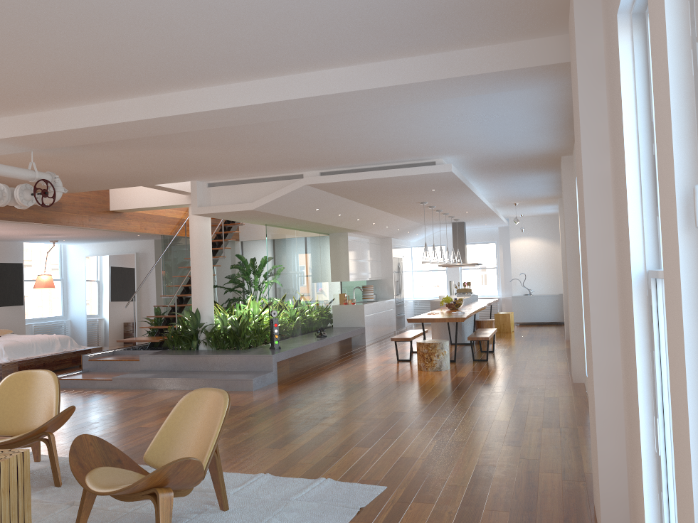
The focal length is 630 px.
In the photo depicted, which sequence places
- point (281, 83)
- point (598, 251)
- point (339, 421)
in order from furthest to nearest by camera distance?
point (339, 421) > point (281, 83) > point (598, 251)

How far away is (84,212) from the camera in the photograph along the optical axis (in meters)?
9.44

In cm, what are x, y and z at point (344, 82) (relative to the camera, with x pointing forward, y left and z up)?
(429, 3, 122)

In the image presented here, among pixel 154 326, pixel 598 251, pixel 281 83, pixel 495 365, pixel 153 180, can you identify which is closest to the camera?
pixel 598 251

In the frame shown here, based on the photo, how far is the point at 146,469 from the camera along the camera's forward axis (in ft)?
15.4

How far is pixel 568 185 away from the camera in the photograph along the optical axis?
24.7 feet

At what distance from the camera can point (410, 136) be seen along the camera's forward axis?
6133 mm

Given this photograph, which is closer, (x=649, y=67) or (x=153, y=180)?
(x=649, y=67)

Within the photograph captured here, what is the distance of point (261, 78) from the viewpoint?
14.7 ft

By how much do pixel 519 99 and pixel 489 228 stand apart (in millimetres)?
12100

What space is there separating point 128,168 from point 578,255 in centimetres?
521

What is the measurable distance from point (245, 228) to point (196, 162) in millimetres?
7070

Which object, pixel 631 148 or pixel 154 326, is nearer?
pixel 631 148

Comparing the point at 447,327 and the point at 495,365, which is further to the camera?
the point at 447,327

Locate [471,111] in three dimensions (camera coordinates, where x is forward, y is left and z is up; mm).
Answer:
(5276, -1026, 1256)

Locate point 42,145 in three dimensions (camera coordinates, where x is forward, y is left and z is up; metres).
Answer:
(5.51, 2.67, 1.01)

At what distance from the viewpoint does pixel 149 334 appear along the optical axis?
10.7m

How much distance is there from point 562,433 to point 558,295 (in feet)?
35.0

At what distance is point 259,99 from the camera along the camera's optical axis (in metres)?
4.49

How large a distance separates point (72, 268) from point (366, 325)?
6.81 m

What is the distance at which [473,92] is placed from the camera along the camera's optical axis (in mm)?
4412

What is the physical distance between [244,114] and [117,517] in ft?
9.44

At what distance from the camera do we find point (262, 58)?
4.07 metres
